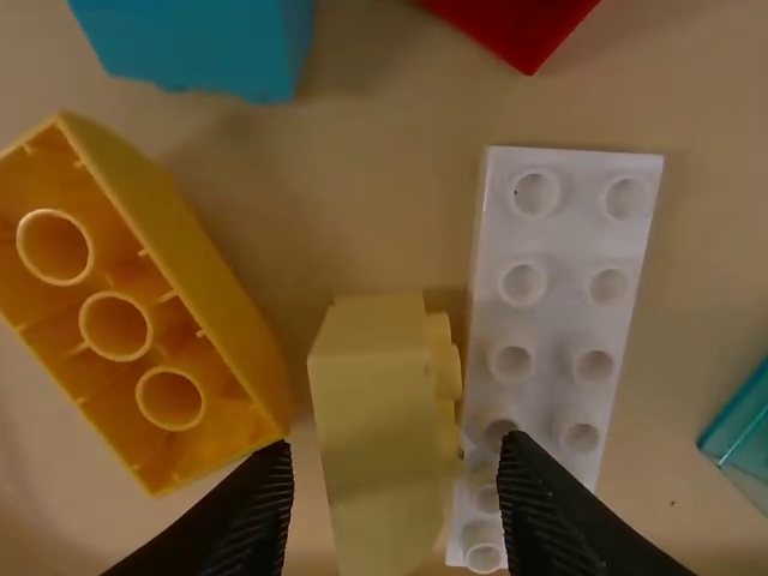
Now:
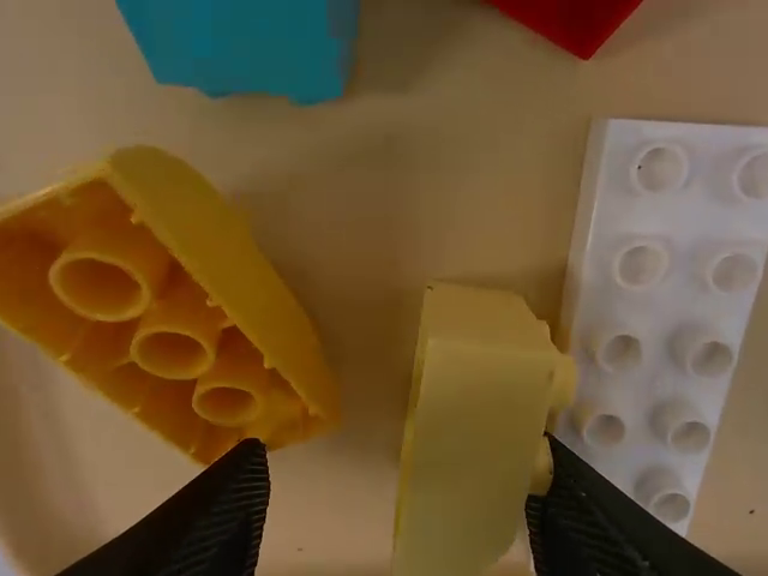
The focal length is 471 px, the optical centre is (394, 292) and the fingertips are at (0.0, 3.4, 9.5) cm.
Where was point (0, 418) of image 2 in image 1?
out of view
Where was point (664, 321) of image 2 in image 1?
[549, 333]
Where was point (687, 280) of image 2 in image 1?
[567, 295]
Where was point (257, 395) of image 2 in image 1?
[201, 387]
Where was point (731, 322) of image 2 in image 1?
[610, 332]
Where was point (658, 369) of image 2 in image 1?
[547, 376]
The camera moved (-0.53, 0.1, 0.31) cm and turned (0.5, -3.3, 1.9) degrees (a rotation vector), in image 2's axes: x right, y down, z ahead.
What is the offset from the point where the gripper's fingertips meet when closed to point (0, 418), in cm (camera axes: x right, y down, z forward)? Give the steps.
Match in image 1: out of view, so can't triangulate
Depth by eye ~ 10.7 cm
Right of the camera ~ -9.1 cm
Down from the camera ~ 2.9 cm
Offset = (right, down, depth) - fingertips = (-9.1, 2.9, 10.7) - (0.0, 3.4, 9.5) = (-9.1, -0.5, 1.2) cm
Would closing now pinch that exact spot? no
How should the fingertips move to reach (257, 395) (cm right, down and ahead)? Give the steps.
Match in image 1: (201, 387)
Lens distortion: small, but the parallax is too slight for a reliable depth
Depth by eye ~ 8.4 cm
Right of the camera = (x - centre x) * depth / focal length = (257 - 394) * 8.4 / 471 = -2.4 cm
Down from the camera = (y - centre y) * depth / focal length = (395 - 292) * 8.4 / 471 = 1.8 cm
Offset = (right, down, depth) - fingertips = (-2.4, 1.8, 8.4) - (0.0, 3.4, 9.5) = (-2.4, -1.6, -1.1) cm
Would closing now pinch that exact spot? no
